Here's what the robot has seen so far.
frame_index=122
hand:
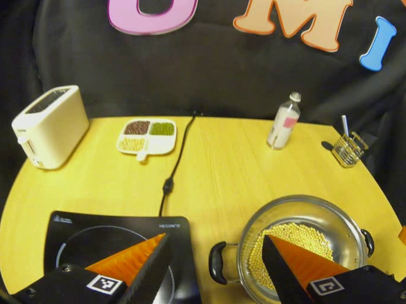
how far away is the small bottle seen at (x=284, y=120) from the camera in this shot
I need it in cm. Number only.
46.9

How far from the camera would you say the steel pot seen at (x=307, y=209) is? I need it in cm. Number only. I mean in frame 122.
31.4

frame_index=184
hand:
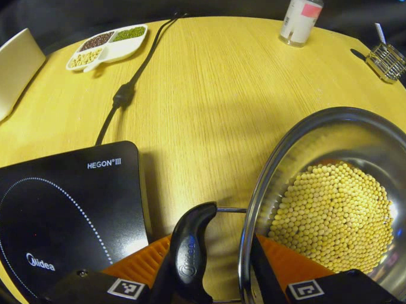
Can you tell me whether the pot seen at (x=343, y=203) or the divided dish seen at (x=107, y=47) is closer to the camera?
pot

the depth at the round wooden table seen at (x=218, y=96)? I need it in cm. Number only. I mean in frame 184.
24.0

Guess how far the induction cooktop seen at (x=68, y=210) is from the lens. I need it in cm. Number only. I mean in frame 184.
13.0

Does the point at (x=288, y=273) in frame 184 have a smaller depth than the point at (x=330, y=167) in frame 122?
Yes.

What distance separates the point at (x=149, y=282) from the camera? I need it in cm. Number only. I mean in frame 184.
7.3

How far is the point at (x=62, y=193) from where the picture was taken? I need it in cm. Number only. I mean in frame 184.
13.6

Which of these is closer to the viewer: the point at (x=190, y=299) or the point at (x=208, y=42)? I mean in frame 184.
point at (x=190, y=299)

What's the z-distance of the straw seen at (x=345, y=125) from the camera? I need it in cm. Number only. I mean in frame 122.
47.7

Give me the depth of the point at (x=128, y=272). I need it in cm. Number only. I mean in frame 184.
8.0

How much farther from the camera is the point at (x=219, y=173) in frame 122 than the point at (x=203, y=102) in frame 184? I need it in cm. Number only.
21.7

